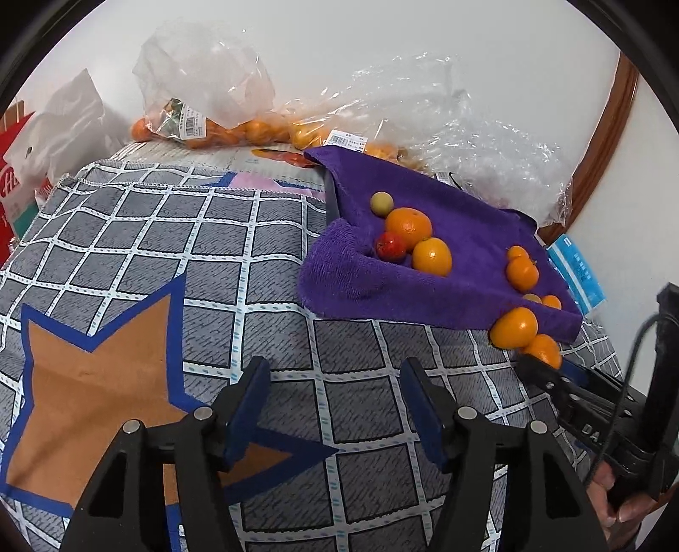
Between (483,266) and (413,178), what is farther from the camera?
(413,178)

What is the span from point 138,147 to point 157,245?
22.9 cm

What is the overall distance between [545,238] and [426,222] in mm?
652

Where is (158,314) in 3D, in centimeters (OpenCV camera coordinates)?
(-9.3, 1.0, 11.6)

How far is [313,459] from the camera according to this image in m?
0.095

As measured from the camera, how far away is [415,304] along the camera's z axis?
157mm

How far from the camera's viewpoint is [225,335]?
0.122 meters

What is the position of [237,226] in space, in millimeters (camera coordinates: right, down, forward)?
(-72, -50, 179)

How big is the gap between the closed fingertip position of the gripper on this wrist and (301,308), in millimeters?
36

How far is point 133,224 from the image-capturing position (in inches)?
5.95

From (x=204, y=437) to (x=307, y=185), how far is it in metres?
0.247

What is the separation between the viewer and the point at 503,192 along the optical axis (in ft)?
1.132

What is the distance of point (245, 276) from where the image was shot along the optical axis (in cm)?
15.0

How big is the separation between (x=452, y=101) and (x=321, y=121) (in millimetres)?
231

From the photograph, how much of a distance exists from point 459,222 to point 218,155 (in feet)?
1.029

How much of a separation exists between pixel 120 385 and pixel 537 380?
0.253 metres

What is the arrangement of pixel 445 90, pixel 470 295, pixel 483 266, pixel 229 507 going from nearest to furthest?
1. pixel 229 507
2. pixel 470 295
3. pixel 483 266
4. pixel 445 90

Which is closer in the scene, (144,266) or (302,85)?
(144,266)

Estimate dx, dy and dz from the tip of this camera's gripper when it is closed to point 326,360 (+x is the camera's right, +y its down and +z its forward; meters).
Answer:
(-0.004, -0.001, 0.001)

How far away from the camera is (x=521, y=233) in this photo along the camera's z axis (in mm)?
323

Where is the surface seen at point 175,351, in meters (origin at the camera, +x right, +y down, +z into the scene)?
(-0.077, 0.028, 0.107)

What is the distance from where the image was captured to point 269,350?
0.125 m

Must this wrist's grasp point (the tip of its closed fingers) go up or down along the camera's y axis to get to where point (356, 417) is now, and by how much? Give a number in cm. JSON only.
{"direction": "down", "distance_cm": 2.4}

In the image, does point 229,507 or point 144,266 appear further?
point 144,266

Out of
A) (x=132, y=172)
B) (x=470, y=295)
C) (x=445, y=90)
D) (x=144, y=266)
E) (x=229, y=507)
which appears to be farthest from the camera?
(x=445, y=90)

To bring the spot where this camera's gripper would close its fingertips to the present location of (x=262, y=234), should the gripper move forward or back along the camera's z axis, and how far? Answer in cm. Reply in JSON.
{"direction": "forward", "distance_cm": 4.9}

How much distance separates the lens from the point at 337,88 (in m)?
0.286
